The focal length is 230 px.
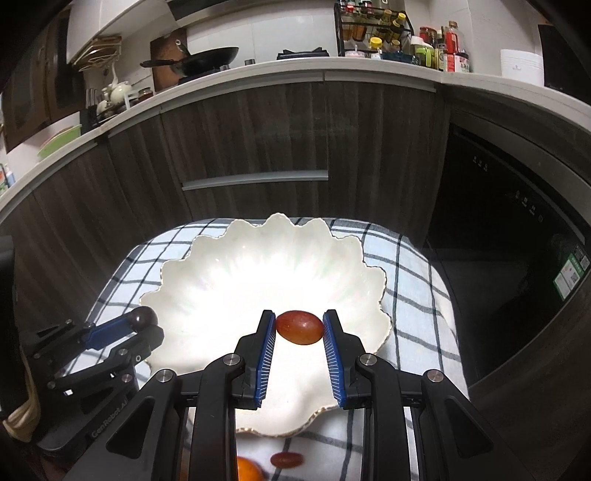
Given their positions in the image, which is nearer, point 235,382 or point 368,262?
point 235,382

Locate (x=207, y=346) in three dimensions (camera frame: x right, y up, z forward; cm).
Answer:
(-11.1, -11.1, 24.4)

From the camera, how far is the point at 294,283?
30.8 cm

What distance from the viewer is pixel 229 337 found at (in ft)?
0.832

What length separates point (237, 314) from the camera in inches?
10.98

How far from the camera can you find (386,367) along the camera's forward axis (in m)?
0.073

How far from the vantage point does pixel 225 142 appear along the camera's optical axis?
0.683 meters

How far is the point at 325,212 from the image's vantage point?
0.840m

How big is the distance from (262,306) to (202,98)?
2.283 feet

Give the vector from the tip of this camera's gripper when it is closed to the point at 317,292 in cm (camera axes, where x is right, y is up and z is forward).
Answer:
(2.3, -1.2, 15.9)

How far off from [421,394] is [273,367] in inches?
7.50

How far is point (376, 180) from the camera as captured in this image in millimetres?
729

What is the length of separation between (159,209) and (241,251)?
825 mm

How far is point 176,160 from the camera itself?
0.730 meters

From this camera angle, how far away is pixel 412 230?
847mm

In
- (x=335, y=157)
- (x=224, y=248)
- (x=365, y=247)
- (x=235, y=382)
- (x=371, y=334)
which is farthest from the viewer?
(x=335, y=157)

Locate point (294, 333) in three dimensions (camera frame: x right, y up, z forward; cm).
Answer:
(-0.3, -4.1, 11.4)

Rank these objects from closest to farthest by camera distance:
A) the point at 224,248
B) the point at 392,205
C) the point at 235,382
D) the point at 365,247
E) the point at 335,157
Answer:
the point at 235,382, the point at 224,248, the point at 365,247, the point at 335,157, the point at 392,205

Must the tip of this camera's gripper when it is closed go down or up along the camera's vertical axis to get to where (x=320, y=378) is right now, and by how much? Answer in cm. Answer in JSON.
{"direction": "down", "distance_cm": 8.5}

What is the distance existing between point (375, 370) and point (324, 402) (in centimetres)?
11.3

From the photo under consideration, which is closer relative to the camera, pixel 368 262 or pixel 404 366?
pixel 404 366

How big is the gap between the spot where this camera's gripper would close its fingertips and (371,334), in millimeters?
99

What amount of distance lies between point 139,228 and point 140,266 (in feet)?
2.717

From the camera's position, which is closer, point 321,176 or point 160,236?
point 160,236

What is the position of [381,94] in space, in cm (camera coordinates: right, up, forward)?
(24.4, 47.6, 52.6)

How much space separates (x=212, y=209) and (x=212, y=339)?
0.729 metres

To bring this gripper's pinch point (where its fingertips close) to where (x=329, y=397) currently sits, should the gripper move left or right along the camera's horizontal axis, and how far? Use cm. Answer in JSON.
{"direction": "right", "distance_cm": 2.3}
